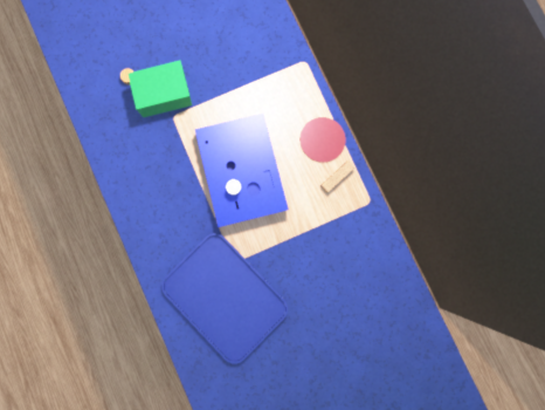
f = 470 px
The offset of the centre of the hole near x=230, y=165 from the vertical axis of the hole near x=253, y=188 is 6.7 cm.
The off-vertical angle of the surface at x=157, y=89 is 90°.
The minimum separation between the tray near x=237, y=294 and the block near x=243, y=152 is 1.3 cm.
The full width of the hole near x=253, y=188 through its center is 2.8 cm.
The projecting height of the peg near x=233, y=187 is 2.8 cm.
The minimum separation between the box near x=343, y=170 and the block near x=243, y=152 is 8.3 cm.
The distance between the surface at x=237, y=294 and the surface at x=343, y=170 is 34.1 cm.
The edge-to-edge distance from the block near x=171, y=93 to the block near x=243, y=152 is 6.3 cm.
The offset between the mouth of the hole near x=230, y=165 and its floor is 2.9 cm.
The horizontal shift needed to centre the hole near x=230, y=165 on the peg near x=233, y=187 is 4.6 cm.
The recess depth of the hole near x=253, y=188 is 1.1 cm.
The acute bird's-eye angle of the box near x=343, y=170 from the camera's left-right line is 42°.
